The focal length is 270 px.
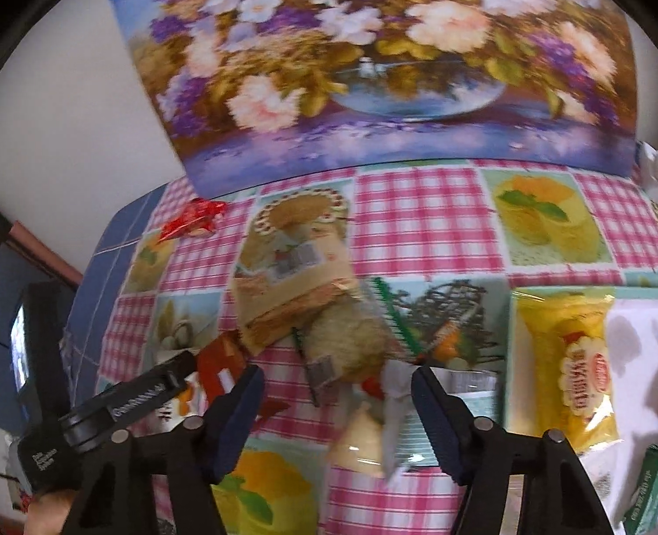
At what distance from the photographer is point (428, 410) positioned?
85 mm

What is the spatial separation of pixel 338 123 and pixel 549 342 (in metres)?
0.258

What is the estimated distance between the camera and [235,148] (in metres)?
0.290

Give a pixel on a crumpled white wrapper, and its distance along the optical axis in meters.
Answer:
(397, 387), 0.125 meters

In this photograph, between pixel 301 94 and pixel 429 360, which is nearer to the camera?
pixel 429 360

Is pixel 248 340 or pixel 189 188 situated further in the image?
pixel 189 188

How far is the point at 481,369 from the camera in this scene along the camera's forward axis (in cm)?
14.4

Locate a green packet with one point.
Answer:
(652, 484)

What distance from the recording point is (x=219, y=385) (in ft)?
0.564

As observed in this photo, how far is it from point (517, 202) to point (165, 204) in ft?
1.688

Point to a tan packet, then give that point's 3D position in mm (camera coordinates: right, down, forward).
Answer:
(287, 286), at (-28, 13, 182)

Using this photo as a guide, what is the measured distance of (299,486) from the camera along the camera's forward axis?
0.139 metres

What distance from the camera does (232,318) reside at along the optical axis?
23.1 cm

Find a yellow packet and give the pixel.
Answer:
[573, 370]

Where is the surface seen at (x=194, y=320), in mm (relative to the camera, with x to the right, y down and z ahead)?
(-137, 50, 246)

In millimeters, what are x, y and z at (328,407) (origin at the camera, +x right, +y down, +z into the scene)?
(0, 94, 165)

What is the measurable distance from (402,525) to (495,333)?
142mm

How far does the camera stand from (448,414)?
72mm

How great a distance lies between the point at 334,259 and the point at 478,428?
138 mm

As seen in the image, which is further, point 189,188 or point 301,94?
point 189,188

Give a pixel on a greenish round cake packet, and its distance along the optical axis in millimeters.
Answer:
(349,339), 156 millimeters

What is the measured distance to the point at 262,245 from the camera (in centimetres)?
26.4
